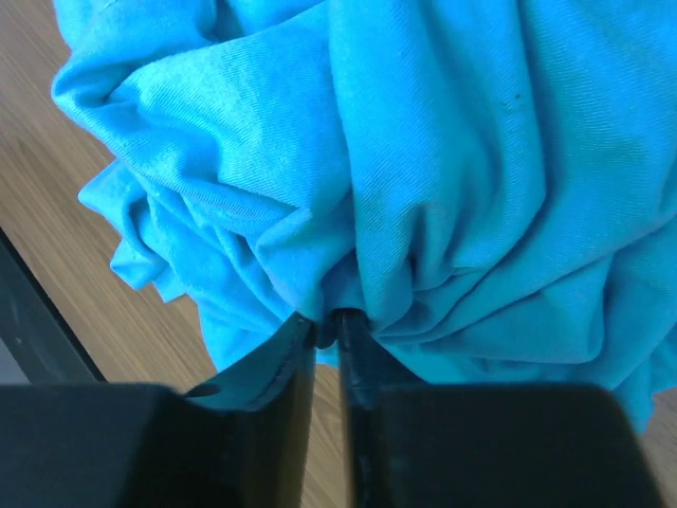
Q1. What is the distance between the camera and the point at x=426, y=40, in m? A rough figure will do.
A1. Roughly 0.09 meters

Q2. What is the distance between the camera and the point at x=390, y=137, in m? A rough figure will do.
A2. Roughly 0.09 meters

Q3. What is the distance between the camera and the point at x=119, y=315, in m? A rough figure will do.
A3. Roughly 0.30 meters

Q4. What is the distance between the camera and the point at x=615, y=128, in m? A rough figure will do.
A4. Roughly 0.08 meters

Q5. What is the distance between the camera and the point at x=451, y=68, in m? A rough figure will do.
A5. Roughly 0.09 meters

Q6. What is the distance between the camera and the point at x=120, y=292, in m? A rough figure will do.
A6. Roughly 0.29 meters

